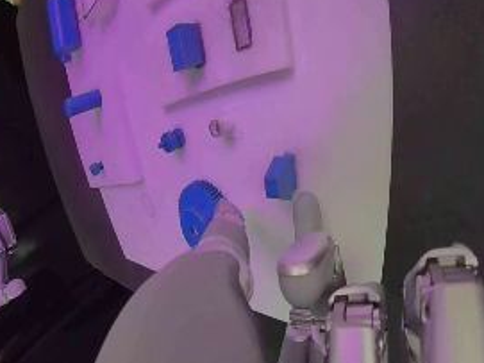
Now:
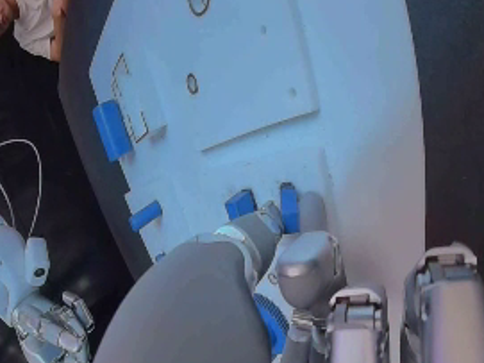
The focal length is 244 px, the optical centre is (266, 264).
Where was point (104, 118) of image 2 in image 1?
[57, 10]
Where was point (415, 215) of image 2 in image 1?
[385, 16]
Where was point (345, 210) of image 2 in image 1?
[304, 22]
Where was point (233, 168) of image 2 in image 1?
[182, 6]
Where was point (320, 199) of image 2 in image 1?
[276, 6]
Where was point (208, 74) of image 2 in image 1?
out of view
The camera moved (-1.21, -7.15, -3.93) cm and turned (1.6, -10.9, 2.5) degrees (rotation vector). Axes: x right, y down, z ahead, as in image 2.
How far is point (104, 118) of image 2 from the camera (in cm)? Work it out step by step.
In image 1: (57, 10)
Lens distortion: too large to triangulate
Depth ≈ 23.0 cm
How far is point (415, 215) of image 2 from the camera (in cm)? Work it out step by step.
In image 1: (385, 16)
Lens distortion: too large to triangulate
Depth ≈ 11.2 cm
